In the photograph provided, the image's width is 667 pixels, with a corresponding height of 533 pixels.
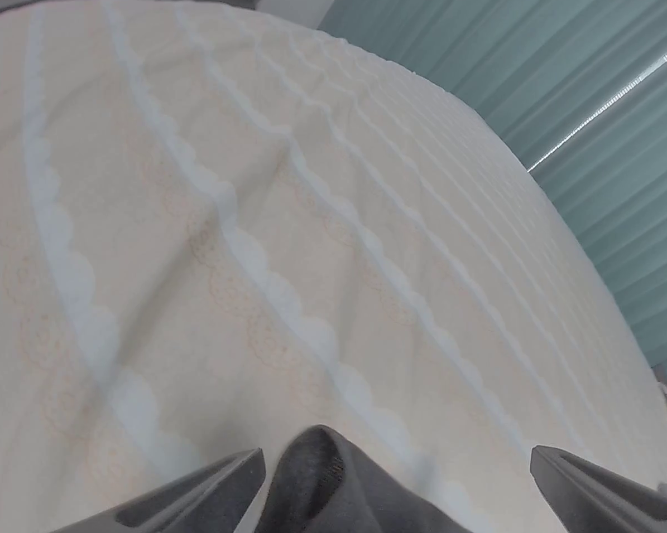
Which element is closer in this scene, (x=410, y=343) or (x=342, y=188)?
(x=410, y=343)

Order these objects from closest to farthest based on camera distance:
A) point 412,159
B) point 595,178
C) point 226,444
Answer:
point 226,444, point 412,159, point 595,178

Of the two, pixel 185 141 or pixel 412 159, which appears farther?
pixel 412 159

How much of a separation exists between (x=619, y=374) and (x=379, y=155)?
24.76 inches

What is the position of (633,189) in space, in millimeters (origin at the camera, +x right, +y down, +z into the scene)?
(1308, -418, 872)

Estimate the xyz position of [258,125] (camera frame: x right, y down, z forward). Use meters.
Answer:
(-0.059, -0.108, 0.217)

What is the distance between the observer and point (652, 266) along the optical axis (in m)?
0.868

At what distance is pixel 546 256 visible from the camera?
1.451 ft

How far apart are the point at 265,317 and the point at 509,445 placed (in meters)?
0.182

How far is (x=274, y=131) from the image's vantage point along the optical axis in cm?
22.1

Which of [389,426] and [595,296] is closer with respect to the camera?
[389,426]

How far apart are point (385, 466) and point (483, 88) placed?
1.676m

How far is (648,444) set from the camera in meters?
0.318

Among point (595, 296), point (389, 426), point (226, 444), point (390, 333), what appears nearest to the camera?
point (226, 444)

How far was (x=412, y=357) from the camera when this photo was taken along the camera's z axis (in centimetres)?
15.9

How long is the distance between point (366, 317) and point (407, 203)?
0.463ft

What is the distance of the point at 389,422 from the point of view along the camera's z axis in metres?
0.128

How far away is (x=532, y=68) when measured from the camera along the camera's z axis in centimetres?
105.5

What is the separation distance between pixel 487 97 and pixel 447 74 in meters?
0.261

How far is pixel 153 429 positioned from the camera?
86mm

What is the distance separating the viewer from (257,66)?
0.913 ft

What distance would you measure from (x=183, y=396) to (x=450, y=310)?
179mm

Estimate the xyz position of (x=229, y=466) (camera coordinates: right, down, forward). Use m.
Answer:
(-0.032, 0.054, 0.069)
